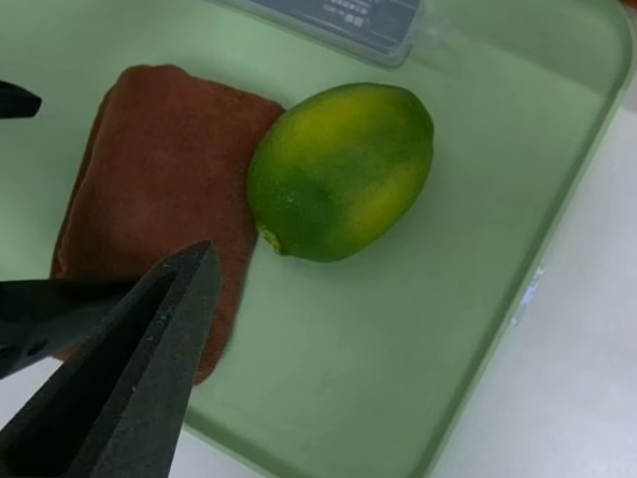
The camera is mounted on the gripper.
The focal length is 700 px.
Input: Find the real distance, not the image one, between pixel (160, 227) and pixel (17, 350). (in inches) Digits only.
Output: 3.5
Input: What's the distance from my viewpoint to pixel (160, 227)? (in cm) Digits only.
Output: 29.4
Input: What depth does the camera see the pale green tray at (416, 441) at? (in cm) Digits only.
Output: 30.7
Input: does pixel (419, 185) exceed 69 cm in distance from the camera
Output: No.
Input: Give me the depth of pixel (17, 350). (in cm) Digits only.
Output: 21.9
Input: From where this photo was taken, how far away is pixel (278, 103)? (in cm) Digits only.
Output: 32.4
